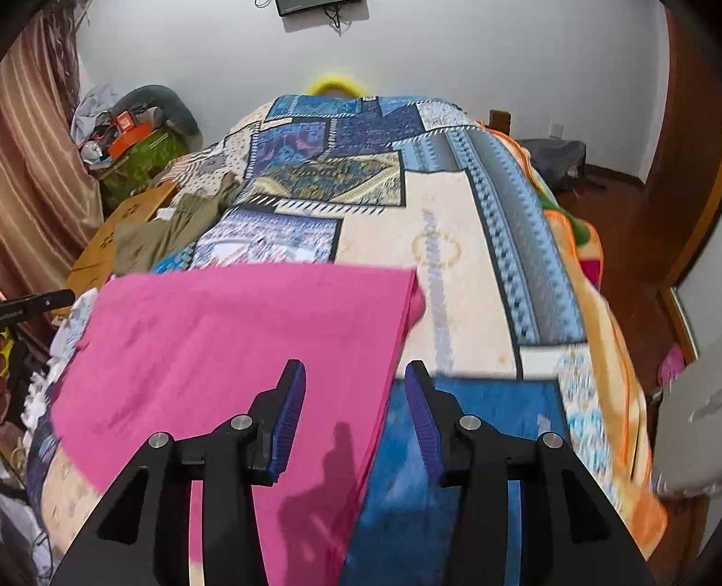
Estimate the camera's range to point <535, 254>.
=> 268 mm
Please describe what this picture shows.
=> A two-fingered black gripper is positioned over a bed with a patchwork-patterned cover and a large pink cloth spread across it, in a cluttered room with pale walls.
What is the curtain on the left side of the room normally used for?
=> Covering a window or providing privacy
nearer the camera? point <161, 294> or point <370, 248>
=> Point <161, 294>
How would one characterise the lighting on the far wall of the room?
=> Soft and fairly even
